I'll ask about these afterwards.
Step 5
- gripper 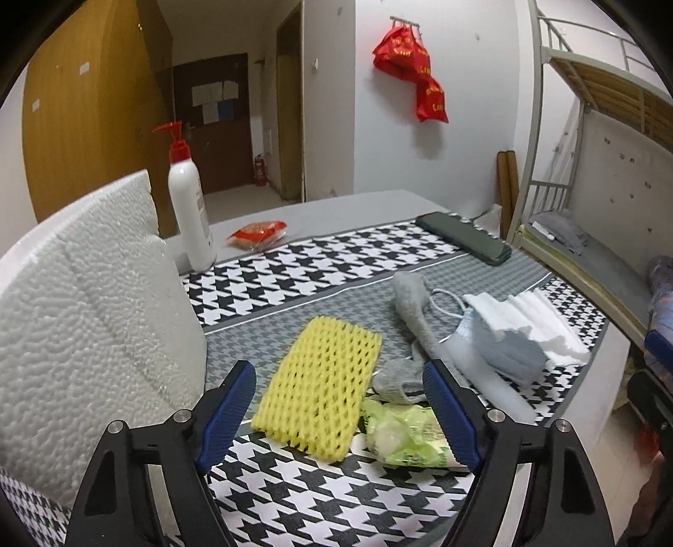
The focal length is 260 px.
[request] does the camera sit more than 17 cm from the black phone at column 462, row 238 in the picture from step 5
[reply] yes
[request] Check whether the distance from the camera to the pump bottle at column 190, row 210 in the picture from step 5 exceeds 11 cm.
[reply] yes
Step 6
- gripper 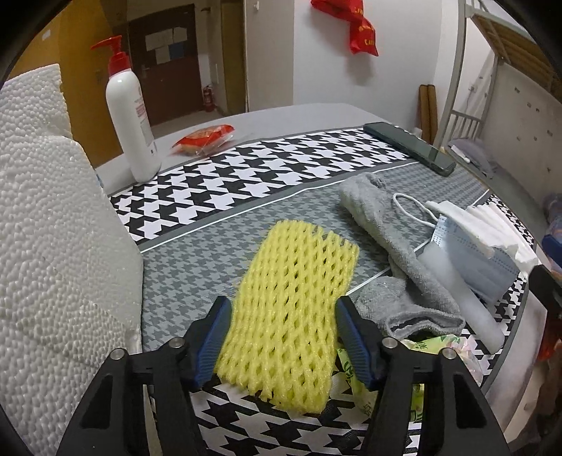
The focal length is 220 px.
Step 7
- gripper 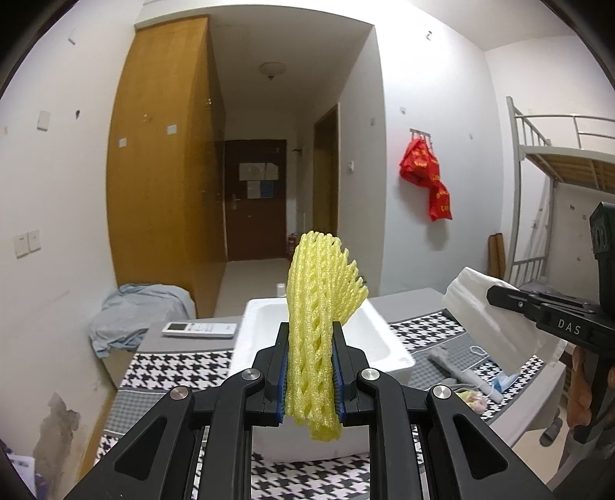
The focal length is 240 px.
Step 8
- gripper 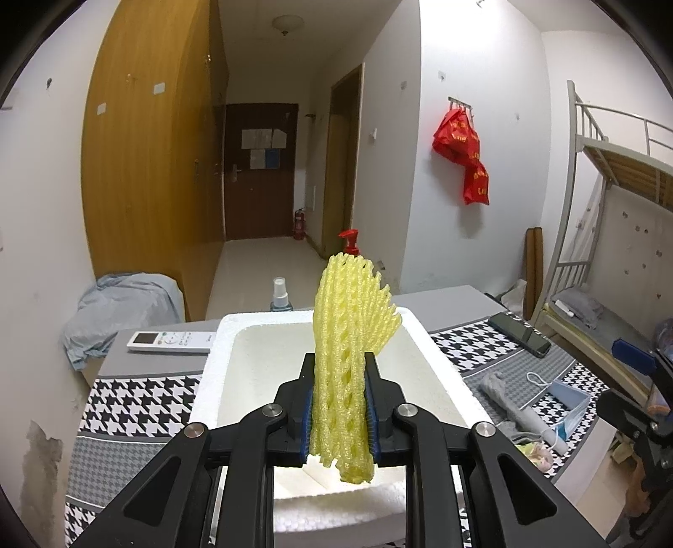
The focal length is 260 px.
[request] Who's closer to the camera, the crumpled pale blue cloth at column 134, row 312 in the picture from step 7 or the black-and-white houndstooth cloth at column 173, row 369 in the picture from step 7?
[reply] the black-and-white houndstooth cloth
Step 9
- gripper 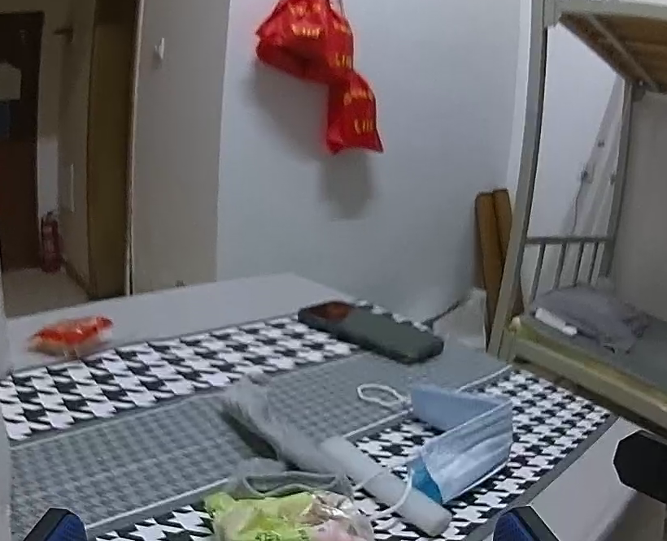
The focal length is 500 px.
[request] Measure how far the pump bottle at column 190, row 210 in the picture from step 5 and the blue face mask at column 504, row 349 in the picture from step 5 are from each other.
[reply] ~35.4 cm
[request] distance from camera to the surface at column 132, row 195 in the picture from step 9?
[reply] ~210.0 cm
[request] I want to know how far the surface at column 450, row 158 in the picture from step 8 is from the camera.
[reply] ~124.7 cm
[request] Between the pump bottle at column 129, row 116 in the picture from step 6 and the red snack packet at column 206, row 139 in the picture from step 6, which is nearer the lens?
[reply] the pump bottle
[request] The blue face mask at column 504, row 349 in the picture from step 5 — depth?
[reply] ~17.5 cm
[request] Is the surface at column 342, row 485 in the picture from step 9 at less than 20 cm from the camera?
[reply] no
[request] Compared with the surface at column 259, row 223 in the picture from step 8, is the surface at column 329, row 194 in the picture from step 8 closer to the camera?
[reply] yes
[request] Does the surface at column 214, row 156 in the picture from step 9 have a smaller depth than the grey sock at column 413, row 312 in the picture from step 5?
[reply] no
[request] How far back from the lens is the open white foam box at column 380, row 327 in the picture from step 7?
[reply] ~26.4 cm
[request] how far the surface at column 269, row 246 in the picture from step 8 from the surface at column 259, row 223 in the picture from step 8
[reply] ~50.6 cm
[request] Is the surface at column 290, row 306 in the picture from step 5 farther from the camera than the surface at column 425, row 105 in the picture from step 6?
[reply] no
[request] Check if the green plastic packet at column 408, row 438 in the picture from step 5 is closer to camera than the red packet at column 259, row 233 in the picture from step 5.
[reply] yes
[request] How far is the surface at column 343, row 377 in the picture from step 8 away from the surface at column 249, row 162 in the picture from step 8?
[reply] ~383.0 cm
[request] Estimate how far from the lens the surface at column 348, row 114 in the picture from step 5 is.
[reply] ~113.0 cm
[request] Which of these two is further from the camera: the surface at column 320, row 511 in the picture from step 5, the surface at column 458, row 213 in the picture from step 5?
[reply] the surface at column 458, row 213 in the picture from step 5
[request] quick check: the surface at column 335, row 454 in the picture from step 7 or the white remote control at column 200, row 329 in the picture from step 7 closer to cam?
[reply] the surface at column 335, row 454 in the picture from step 7
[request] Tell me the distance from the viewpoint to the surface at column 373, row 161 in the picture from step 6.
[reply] ~24.8 cm
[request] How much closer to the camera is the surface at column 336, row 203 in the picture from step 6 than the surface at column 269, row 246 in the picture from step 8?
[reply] 323.3 cm
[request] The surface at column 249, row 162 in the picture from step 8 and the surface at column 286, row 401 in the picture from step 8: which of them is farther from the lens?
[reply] the surface at column 249, row 162 in the picture from step 8
